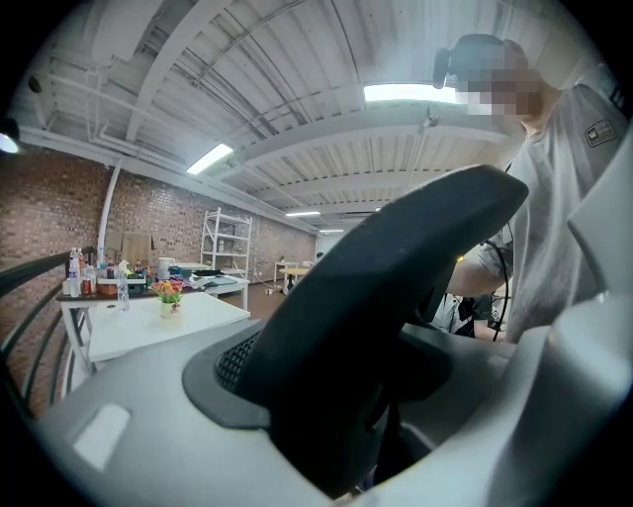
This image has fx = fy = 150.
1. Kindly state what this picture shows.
The picture shows a wide-angle view of an indoor workspace with a brick wall and a white ceiling, a large dark curved part on a pale surface in the foreground, a white table with flowers and bottles to the left, and a person in a light shirt to the right.
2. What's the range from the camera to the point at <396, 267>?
0.2 ft
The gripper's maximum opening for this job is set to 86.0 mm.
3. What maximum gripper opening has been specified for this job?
The specified maximum gripper opening is 86.0 mm.
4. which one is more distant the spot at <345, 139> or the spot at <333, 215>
the spot at <333, 215>
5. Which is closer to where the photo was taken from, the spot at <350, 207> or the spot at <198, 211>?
the spot at <198, 211>
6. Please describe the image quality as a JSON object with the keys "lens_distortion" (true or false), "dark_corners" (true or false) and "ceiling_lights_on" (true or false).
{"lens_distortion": true, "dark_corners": true, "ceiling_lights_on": true}
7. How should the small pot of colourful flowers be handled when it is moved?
Grasp it gently by the pot and keep it upright so that the flowers are not crushed.
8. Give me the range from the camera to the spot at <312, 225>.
16.8 ft
